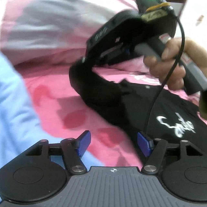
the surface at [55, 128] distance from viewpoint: 18 cm
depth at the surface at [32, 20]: 18 cm
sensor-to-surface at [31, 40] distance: 21 cm
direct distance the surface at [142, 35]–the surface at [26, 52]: 25 cm
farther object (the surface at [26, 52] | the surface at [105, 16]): The surface at [105, 16]
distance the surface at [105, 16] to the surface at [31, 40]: 19 cm
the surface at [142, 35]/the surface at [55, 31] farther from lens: The surface at [55, 31]
